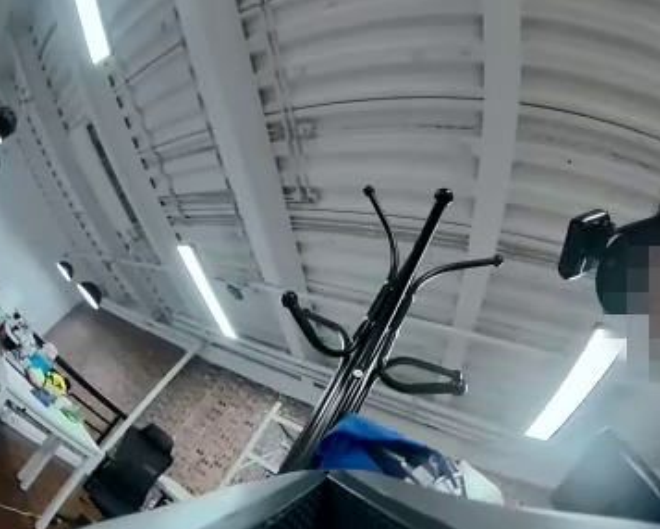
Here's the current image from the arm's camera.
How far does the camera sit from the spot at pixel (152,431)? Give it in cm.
It's 192 centimetres away.
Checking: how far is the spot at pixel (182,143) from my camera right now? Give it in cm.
I'd say 256 centimetres.
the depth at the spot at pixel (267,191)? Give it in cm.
Close to 220 centimetres.
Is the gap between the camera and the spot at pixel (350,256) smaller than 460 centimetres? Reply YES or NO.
YES
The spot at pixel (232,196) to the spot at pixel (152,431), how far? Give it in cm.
They're about 233 centimetres apart.
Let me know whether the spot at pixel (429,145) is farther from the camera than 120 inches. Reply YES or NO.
NO
